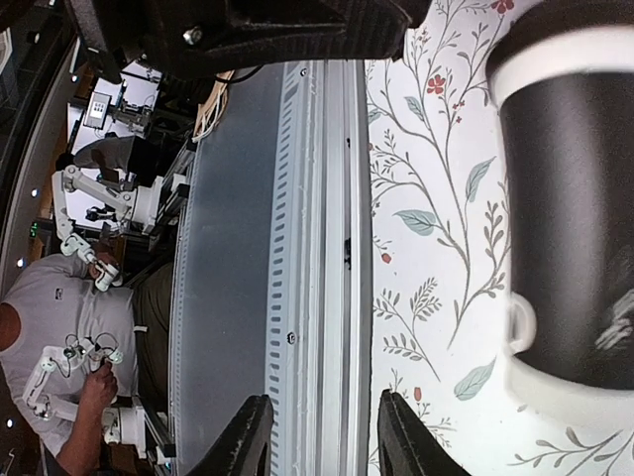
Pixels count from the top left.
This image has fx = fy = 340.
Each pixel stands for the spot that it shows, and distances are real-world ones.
Pixel (287, 227) is how far from pixel (347, 89)? Tell me briefly.
Answer: Roughly 0.139 m.
How far off is pixel (454, 76) from whoever took this picture? Tell me briefly.
Answer: Close to 0.189 m.
Pixel (388, 257) and pixel (161, 94): distance? Tell me briefly.
Answer: Estimated: 3.635 m.
Quick one: depth of pixel (347, 89)? Tell me briefly.
Answer: 0.281 m, roughly.
Can you measure pixel (454, 76) to pixel (154, 37)? Tell me briefly.
Answer: Estimated: 0.177 m.
What's farther from the viewpoint: pixel (287, 227) or pixel (158, 412)? Answer in a sentence.
Answer: Pixel (158, 412) sits farther back.
What's nearer the camera in this picture, pixel (388, 257) or pixel (154, 37)? Answer in a sentence.
Answer: Pixel (154, 37) is closest.
Camera distance of pixel (161, 94)? Tell me briefly.
Answer: Looks like 3.072 m.
